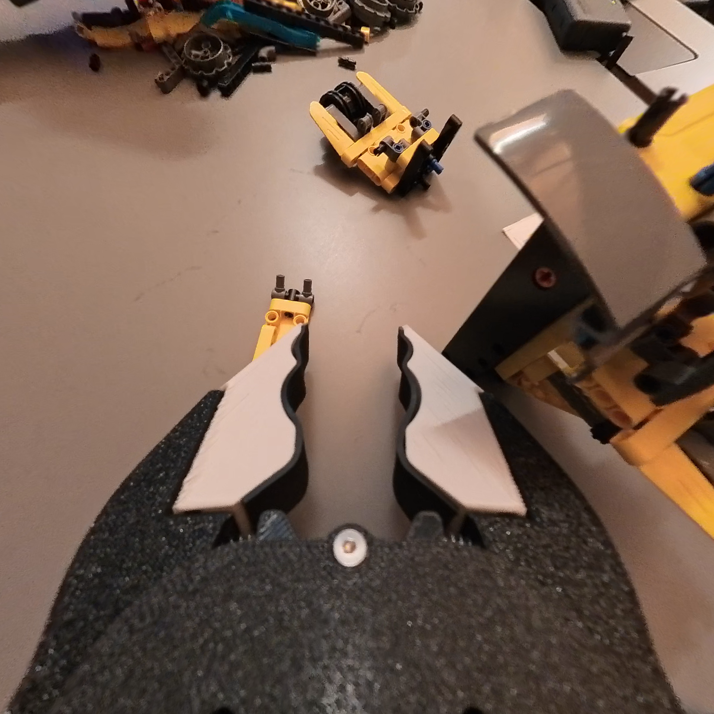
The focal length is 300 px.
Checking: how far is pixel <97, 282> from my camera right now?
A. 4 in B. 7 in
B
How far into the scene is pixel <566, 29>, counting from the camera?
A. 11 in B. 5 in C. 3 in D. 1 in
A
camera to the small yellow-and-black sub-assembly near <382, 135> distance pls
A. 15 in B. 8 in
B
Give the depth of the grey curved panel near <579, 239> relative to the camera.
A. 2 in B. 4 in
A
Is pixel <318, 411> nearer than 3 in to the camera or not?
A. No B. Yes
A
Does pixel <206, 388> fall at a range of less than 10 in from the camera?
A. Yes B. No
A
